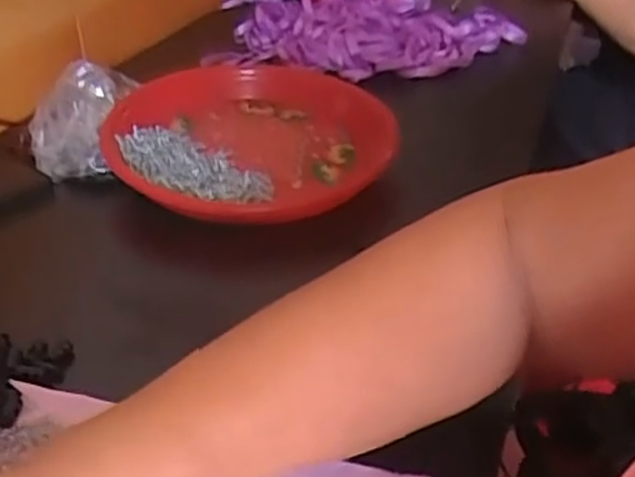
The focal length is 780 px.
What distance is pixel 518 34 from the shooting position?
0.958 metres

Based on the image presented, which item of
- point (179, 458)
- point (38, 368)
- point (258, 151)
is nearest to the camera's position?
point (179, 458)

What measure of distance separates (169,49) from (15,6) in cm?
20.6

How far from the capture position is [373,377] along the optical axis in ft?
1.067

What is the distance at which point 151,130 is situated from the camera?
658 millimetres

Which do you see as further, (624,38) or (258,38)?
(624,38)

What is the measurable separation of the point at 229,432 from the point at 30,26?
0.899m

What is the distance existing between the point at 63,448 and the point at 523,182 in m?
0.232

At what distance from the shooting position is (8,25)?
3.311 ft

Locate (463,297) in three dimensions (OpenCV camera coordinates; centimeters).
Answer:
(6.1, 2.5, 33.4)

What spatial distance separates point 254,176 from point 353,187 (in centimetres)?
8.0

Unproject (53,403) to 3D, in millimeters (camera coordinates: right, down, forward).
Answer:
(-141, 88, 409)

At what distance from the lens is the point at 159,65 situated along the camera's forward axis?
3.430 feet

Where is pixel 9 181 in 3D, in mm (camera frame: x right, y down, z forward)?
(-268, -50, 669)

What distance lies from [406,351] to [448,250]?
2.03 inches

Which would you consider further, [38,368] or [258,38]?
[258,38]

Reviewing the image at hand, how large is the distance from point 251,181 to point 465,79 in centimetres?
37.4

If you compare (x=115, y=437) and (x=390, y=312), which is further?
(x=390, y=312)

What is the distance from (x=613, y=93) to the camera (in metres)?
1.178

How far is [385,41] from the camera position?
905 millimetres

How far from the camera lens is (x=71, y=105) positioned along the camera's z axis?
659 millimetres

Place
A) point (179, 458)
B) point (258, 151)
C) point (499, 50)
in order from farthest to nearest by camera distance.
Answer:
point (499, 50)
point (258, 151)
point (179, 458)

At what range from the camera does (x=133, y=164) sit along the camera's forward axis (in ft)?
1.991
